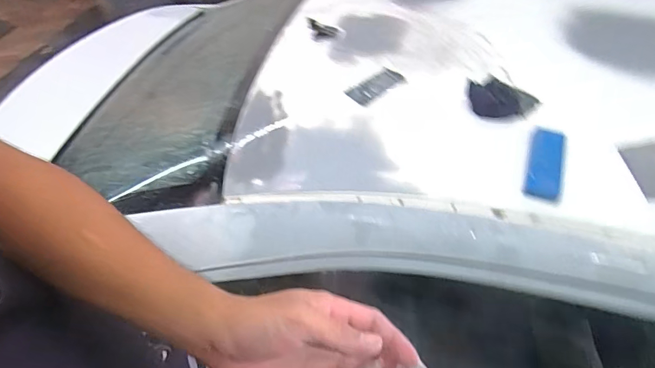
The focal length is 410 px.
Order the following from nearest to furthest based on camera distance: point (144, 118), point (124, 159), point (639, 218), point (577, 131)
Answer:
point (639, 218) → point (577, 131) → point (124, 159) → point (144, 118)

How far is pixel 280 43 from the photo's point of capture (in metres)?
1.05

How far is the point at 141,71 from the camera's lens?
132.6cm

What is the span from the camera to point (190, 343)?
1.026 ft

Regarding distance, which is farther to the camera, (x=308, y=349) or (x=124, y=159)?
(x=124, y=159)

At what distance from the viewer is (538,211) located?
0.66 metres

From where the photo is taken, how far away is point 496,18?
37.58 inches

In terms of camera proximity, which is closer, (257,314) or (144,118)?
(257,314)

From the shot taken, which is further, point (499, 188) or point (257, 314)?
point (499, 188)

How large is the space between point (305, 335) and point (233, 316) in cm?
5.5

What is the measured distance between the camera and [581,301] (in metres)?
0.62

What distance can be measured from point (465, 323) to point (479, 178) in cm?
49.8

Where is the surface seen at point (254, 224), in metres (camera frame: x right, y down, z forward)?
(-0.136, 0.076, 0.763)

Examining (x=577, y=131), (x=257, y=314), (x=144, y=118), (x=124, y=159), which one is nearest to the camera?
(x=257, y=314)

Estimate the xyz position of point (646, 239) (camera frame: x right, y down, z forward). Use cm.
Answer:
(48.6, 8.5, 62.4)

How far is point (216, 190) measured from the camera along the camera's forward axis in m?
0.82

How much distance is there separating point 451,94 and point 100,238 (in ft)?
2.21

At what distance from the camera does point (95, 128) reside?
3.731 ft

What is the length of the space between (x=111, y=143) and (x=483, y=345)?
1.06m

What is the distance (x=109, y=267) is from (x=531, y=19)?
1001 millimetres

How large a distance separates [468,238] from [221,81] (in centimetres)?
75.7

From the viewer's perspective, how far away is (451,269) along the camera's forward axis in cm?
66.2

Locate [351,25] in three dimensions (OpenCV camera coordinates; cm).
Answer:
(6.0, -40.4, 104.2)
